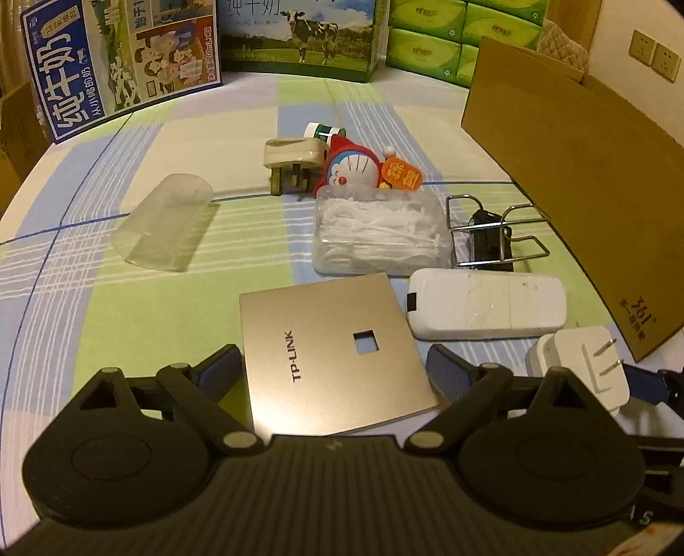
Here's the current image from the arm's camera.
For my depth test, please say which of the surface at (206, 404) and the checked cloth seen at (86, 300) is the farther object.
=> the checked cloth seen at (86, 300)
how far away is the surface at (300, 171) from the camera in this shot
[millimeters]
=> 237 mm
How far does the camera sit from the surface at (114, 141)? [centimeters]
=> 30.6 cm
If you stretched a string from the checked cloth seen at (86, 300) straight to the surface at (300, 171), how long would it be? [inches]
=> 7.4 in
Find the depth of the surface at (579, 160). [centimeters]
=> 19.5 cm
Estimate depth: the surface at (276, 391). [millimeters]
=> 144 mm
